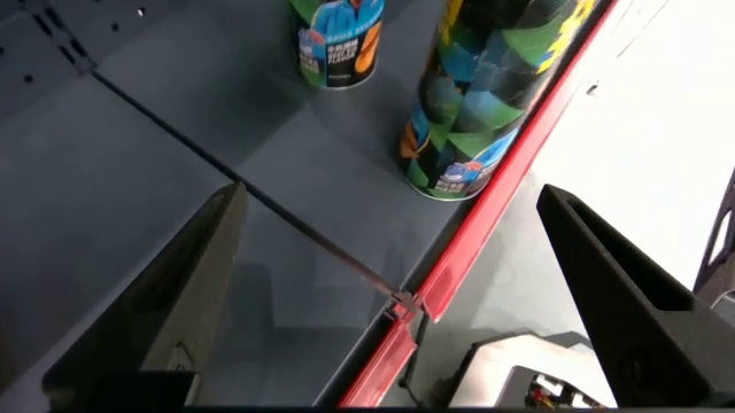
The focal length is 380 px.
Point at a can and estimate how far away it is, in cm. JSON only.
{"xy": [335, 26], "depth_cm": 24.9}
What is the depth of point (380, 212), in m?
0.25
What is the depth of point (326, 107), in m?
0.29
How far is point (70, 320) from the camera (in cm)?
21.7
